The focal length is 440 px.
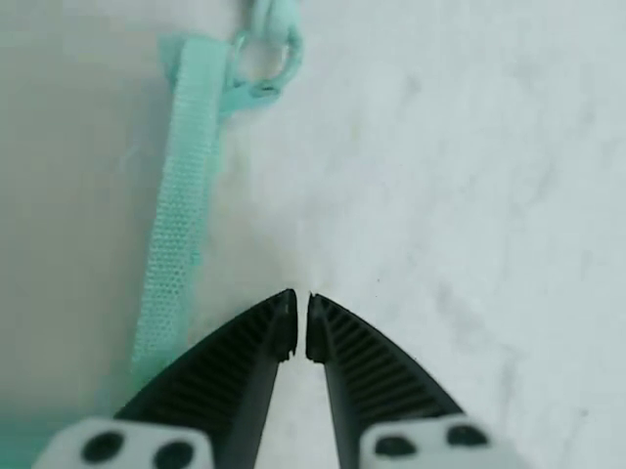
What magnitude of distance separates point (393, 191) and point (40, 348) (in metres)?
0.13

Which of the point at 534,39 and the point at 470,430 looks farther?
the point at 534,39

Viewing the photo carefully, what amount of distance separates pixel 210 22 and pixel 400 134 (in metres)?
0.07

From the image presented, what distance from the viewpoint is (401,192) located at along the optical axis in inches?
6.10

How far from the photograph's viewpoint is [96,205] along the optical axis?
14.2 cm

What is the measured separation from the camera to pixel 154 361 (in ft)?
0.42

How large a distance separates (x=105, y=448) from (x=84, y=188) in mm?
93

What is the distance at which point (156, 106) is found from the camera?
14.3 cm

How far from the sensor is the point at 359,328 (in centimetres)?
11.7

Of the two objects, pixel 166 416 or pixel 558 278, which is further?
pixel 558 278

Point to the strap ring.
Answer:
(261, 56)

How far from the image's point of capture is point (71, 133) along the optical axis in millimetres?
141

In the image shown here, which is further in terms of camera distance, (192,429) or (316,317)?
(316,317)

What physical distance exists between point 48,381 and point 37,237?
1.83 inches

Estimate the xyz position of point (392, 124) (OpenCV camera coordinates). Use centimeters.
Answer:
(2.5, -3.9, 15.4)

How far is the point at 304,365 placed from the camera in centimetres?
15.1

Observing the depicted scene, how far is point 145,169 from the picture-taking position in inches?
5.64

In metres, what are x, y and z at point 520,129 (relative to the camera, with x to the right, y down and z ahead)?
(0.071, -0.038, 0.158)
